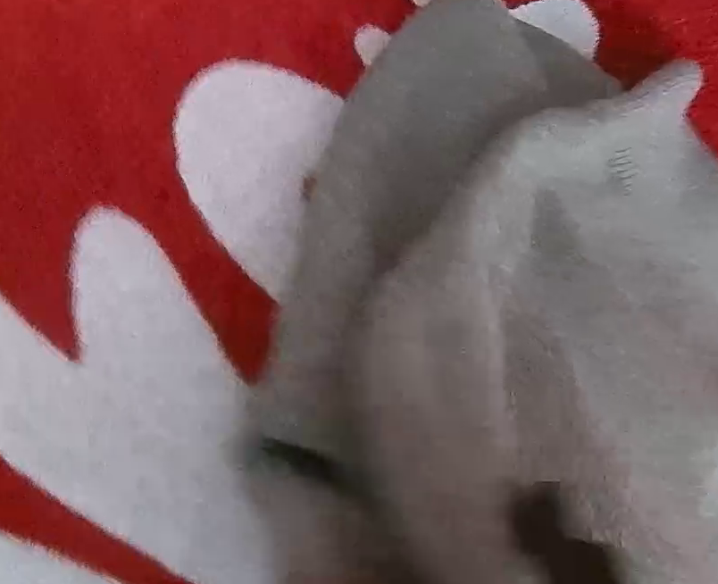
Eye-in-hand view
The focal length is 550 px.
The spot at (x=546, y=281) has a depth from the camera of 14.3 cm.
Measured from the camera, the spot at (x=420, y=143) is 14.0 cm away.
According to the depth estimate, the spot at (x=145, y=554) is 10.1 cm from the camera.
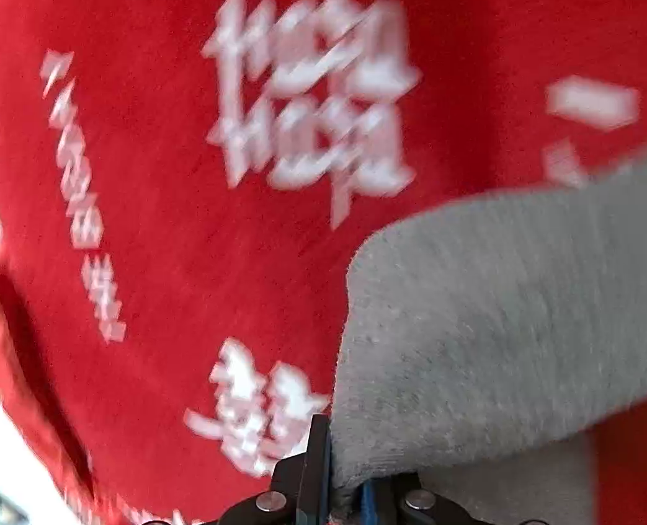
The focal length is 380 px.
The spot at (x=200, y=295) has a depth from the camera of 35.2 cm.
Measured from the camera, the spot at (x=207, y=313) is 35.8 cm away.
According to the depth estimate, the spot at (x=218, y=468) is 45.4 cm from the camera.
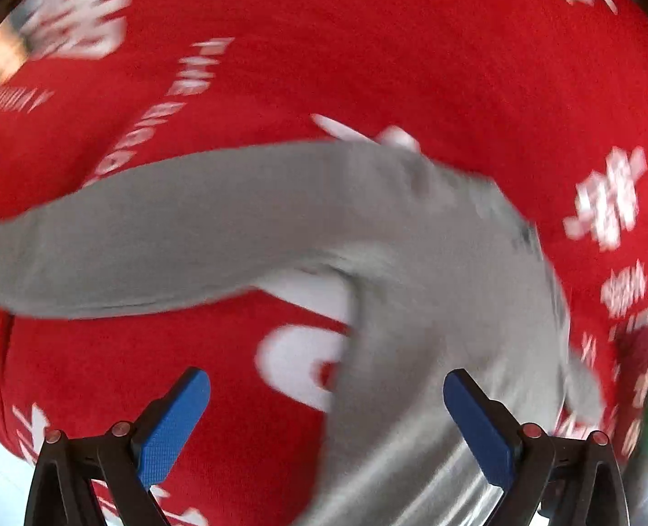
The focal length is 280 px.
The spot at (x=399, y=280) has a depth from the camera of 23.5 cm.
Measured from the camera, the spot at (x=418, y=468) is 18.4 cm away.
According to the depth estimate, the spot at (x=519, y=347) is 28.1 cm from the camera.
